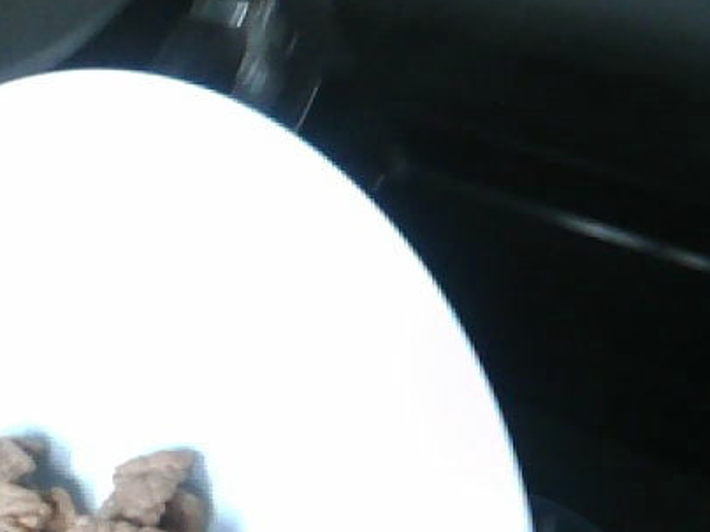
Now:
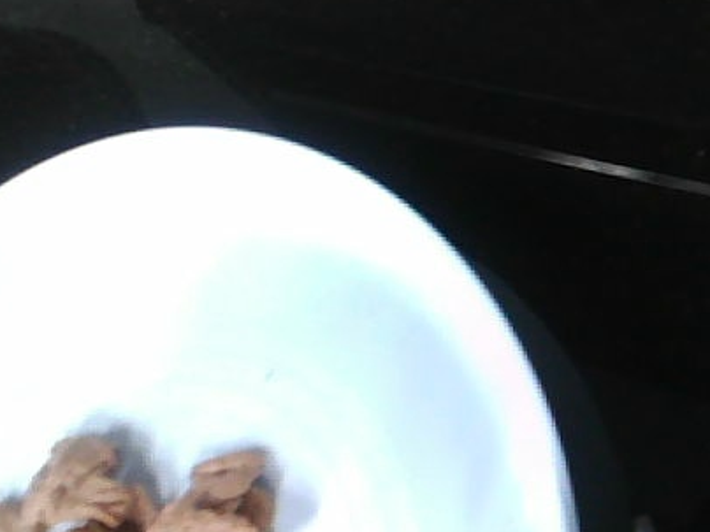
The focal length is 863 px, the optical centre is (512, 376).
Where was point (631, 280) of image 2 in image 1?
out of view
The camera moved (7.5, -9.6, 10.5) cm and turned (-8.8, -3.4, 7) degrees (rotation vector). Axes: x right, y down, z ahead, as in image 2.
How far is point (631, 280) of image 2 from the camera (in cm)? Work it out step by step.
Same point in image 1: out of view, so can't triangulate
Estimated depth ≈ 16.7 cm
